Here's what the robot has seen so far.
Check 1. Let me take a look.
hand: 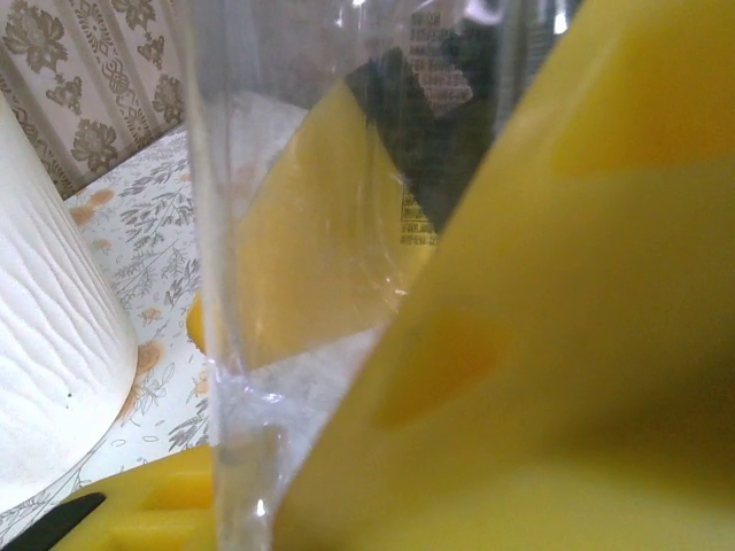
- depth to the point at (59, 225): 289 millimetres
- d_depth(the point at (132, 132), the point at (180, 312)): 200 millimetres
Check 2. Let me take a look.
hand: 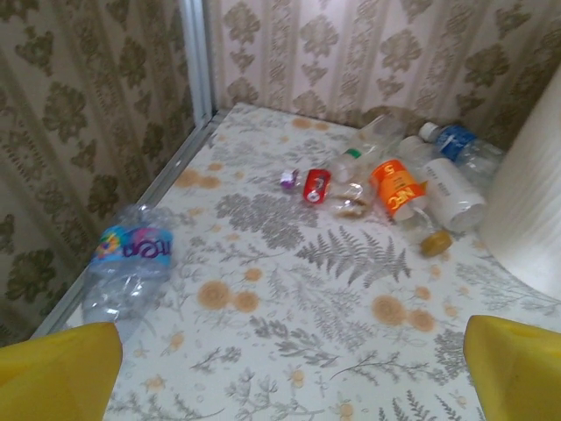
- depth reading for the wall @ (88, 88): 419 millimetres
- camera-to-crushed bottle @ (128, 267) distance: 391 millimetres
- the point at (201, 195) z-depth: 533 millimetres
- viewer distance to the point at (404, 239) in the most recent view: 502 millimetres
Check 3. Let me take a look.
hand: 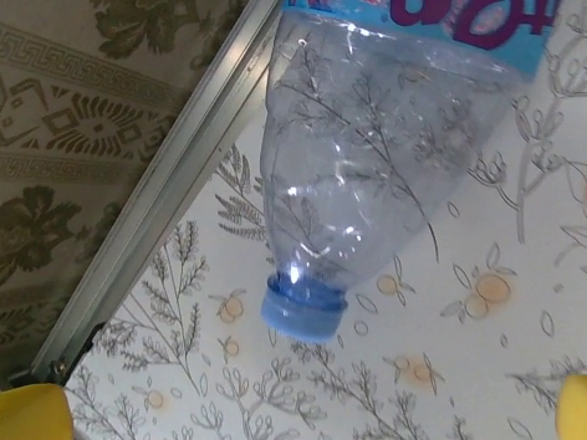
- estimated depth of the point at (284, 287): 181 millimetres
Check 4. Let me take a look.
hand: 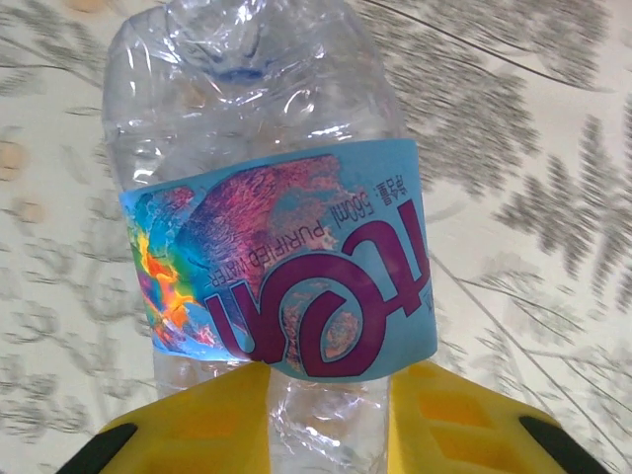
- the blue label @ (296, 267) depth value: 82 millimetres
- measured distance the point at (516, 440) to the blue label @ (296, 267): 49 millimetres
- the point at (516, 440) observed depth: 57 millimetres
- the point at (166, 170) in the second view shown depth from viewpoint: 612 millimetres
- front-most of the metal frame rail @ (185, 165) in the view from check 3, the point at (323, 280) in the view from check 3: The point at (323, 280) in the view from check 3
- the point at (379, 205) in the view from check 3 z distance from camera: 206 millimetres
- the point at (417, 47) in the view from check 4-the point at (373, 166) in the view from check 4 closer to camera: The point at (373, 166) in the view from check 4
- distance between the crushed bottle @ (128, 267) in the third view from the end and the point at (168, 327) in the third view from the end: 83 millimetres
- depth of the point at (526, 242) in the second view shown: 431 millimetres
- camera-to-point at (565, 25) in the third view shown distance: 179 millimetres
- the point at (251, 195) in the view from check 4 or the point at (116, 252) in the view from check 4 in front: The point at (251, 195) in the view from check 4
